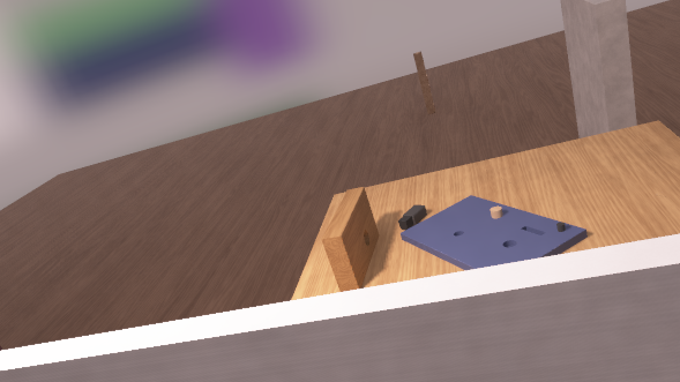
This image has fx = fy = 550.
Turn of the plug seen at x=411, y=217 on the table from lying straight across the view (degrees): 50
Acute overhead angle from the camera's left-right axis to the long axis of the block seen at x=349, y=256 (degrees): 76
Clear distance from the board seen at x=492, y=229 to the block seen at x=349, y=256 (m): 0.038
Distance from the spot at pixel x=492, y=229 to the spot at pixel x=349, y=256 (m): 0.189
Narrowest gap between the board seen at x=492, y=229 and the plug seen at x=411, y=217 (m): 0.013
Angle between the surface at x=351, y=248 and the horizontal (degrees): 89
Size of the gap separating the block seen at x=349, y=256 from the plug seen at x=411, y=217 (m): 0.032
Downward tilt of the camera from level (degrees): 20
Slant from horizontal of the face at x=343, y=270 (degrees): 90
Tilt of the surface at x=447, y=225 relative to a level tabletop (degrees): 0
